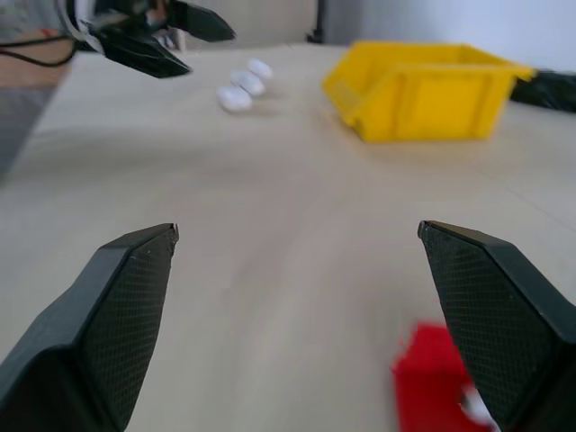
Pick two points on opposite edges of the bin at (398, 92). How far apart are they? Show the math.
Physical size ≈ 20.1 cm
Edge pixels: (324, 90), (508, 95)
Apparent size = √((508 − 324)² + (95 − 90)²) = 184 px
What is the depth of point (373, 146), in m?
0.375
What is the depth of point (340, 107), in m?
0.407
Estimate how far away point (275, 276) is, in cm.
21.1
